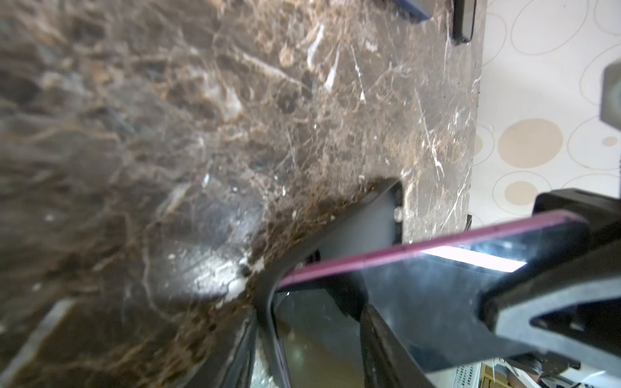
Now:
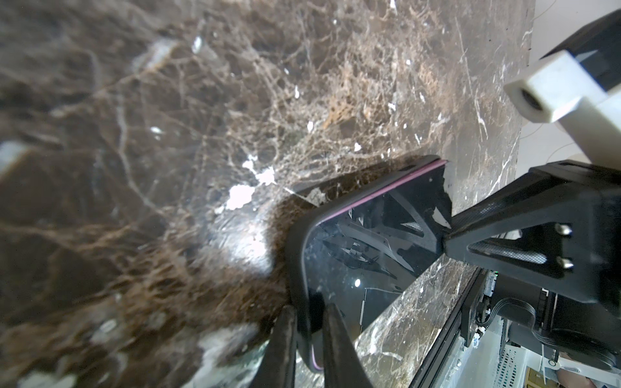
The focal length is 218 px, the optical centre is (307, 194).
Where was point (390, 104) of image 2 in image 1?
[360, 175]
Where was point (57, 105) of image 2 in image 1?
[98, 261]
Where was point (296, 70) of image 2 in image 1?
[283, 174]
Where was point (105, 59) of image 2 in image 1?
[136, 214]
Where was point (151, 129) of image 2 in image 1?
[168, 256]
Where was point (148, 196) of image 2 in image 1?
[164, 310]
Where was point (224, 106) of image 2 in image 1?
[225, 220]
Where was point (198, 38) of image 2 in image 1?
[207, 175]
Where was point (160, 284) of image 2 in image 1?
[170, 378]
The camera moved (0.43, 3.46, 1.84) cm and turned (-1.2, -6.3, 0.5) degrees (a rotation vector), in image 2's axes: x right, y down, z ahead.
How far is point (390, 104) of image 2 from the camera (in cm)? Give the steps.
Same point in image 1: (360, 175)
Lens distortion: small
Corrected for the turn = (360, 175) rotated by (1.2, 6.3, -0.5) degrees = (386, 169)
Parallax in y = 169 - 104 = 65 px
Pixels from centre = 169 - 194 = -25 px
Depth = (focal length · move down - pixels from centre · move ahead) / parallax = (218 · 3.46 - (-25) · 1.84) / 65 = (754.28 - (-46)) / 65 = 800.28 / 65 = 12.3 cm
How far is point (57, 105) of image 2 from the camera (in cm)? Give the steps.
Same point in image 1: (98, 261)
Lens distortion: small
Corrected for the turn = (98, 261) rotated by (1.2, 6.3, -0.5) degrees = (141, 252)
Parallax in y = 252 - 105 = 147 px
Pixels from centre = 252 - 194 = 58 px
Depth = (focal length · move down - pixels from centre · move ahead) / parallax = (218 · 3.46 - 58 · 1.84) / 147 = (754.28 - 106.72) / 147 = 647.56 / 147 = 4.4 cm
